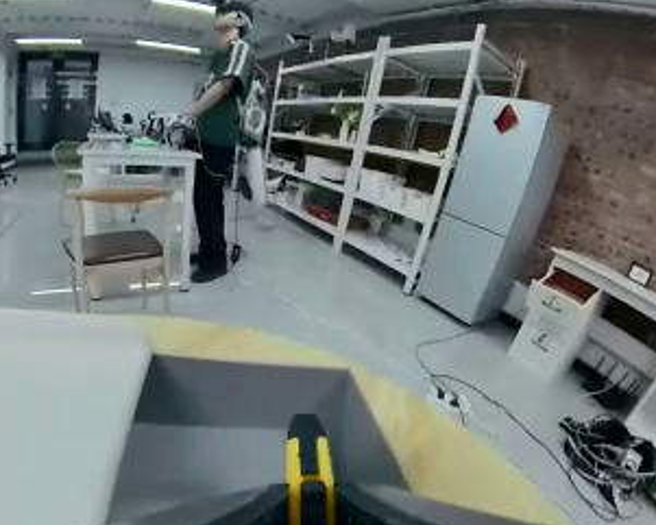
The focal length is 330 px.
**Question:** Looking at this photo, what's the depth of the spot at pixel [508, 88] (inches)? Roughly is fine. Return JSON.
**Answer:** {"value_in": 103}

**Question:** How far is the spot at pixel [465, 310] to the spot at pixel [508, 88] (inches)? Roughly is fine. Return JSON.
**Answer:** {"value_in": 77}

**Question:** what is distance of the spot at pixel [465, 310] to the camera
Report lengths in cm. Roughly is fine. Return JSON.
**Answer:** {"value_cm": 236}

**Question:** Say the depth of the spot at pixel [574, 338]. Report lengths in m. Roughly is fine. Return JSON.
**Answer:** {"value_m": 1.72}

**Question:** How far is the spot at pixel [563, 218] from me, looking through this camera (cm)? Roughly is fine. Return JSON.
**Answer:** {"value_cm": 232}

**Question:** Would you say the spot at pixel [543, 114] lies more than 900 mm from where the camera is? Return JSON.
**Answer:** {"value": true}

